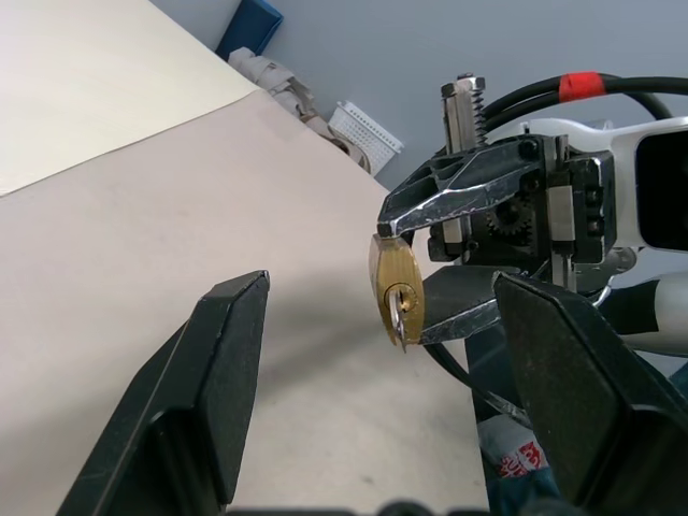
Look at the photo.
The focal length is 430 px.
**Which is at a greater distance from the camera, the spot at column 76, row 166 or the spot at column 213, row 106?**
The spot at column 213, row 106

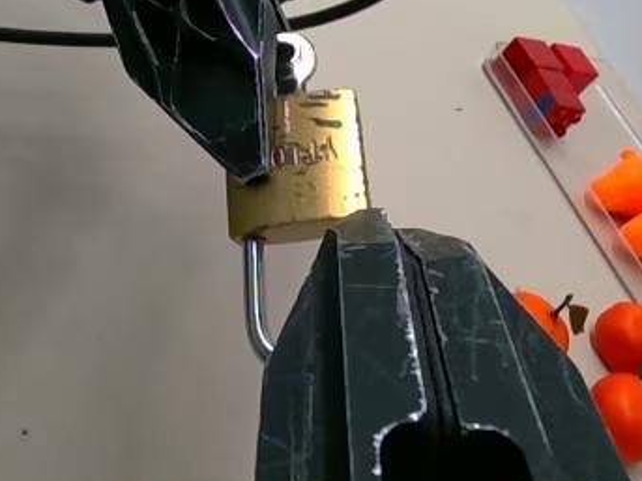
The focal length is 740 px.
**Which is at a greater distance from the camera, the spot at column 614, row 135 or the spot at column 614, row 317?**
The spot at column 614, row 135

